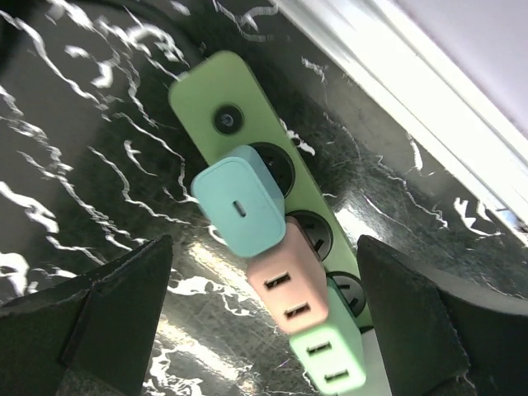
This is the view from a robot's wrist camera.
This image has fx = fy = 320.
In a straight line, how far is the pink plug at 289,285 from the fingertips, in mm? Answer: Approximately 22mm.
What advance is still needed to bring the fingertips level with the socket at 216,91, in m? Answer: About 0.071m.
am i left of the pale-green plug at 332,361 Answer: Yep.
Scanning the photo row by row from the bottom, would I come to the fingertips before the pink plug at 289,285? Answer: Nope.
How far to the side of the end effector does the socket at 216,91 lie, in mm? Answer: It's 24mm to the left.
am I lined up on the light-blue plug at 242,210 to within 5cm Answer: Yep.
